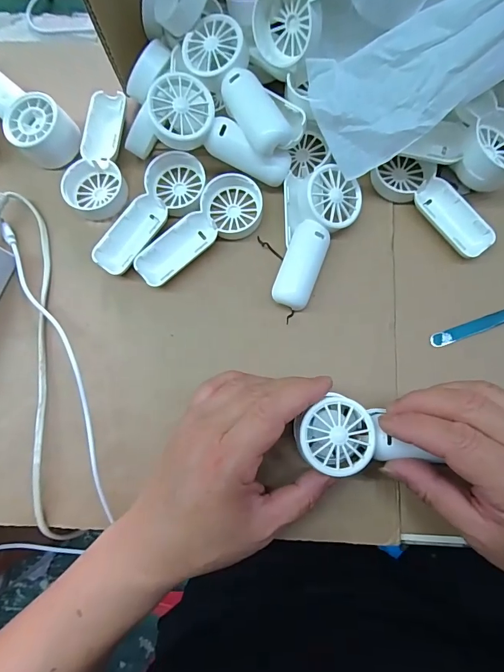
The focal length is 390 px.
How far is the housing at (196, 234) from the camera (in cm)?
30.6
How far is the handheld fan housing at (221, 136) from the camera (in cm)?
29.4
